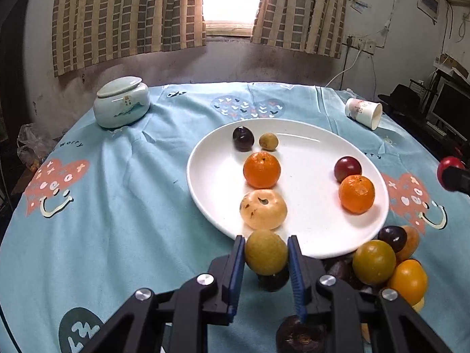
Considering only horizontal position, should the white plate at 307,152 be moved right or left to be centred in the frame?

left

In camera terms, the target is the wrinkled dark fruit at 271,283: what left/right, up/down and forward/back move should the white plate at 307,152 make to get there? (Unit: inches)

left 2.5, then down 5.3, then back 6.5

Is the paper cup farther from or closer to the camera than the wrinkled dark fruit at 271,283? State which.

farther

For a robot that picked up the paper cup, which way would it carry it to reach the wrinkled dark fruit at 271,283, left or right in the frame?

left

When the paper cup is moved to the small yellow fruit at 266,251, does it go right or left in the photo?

left

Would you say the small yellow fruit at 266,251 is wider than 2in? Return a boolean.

false

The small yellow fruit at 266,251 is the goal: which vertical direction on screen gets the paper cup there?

down

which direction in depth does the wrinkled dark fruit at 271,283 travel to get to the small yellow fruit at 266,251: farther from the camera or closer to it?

closer

